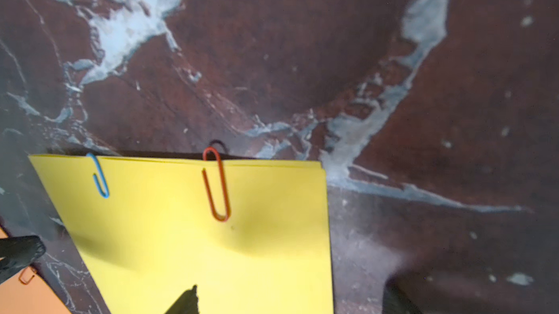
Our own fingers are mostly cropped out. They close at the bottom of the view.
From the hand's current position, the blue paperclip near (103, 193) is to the left.
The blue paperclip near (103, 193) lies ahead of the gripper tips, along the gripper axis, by 4.4cm.
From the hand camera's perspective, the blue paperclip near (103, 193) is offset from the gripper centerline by 1.3cm up.
